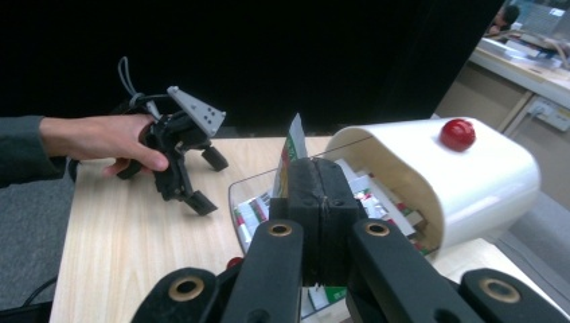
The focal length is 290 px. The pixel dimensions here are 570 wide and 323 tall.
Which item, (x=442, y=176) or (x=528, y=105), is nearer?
(x=442, y=176)

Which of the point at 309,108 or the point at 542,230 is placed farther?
the point at 542,230

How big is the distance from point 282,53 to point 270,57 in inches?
1.69

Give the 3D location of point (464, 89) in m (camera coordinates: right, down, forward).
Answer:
(0.985, -0.393, 1.590)

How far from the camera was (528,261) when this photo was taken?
1401 mm

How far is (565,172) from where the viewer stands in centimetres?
120.8

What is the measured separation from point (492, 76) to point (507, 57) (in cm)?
11.0

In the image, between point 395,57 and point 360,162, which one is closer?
point 360,162

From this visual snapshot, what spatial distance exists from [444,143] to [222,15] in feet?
2.484

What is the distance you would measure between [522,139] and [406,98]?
22.91 inches

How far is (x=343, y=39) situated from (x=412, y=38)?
0.333 metres

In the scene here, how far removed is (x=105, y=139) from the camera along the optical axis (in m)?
0.329

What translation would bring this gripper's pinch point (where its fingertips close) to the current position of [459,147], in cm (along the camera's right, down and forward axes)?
(12.7, -1.7, 11.4)

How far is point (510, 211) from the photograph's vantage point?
239 mm

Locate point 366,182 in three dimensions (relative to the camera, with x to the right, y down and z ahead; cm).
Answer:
(6.0, 1.5, 21.3)

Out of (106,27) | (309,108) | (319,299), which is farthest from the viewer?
(309,108)

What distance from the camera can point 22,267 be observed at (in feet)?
2.897

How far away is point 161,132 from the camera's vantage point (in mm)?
350

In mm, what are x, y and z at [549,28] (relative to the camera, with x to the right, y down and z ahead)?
(2180, -1090, 2400)

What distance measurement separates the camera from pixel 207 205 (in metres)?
0.373

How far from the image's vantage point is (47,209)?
3.425 feet

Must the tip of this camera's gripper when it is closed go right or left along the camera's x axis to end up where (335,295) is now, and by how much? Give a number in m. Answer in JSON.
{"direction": "right", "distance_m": 0.025}

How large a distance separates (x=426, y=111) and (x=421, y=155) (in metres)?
1.303

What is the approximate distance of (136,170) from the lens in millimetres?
393

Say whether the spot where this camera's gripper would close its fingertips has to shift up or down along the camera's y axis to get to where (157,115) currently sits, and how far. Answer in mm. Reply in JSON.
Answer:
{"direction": "up", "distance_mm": 64}

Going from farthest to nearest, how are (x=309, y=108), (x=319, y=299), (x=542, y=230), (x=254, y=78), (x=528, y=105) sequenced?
(x=542, y=230), (x=528, y=105), (x=309, y=108), (x=254, y=78), (x=319, y=299)

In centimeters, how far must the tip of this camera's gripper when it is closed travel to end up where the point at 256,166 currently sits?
38.9
